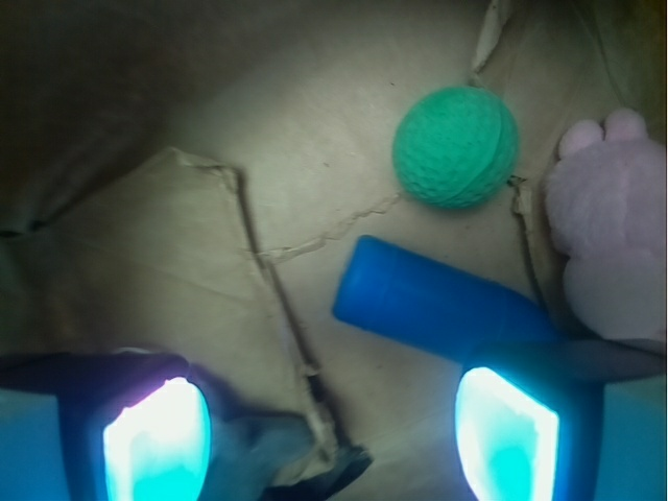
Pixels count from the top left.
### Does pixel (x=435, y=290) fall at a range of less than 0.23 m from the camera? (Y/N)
Y.

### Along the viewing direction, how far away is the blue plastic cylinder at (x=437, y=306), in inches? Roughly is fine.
About 4 in.

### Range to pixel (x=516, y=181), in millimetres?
About 109 mm.

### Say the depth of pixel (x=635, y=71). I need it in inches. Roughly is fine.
About 4 in.

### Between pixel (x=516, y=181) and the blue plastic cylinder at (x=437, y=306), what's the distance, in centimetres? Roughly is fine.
About 5 cm.

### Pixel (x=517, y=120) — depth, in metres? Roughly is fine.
About 0.11 m.

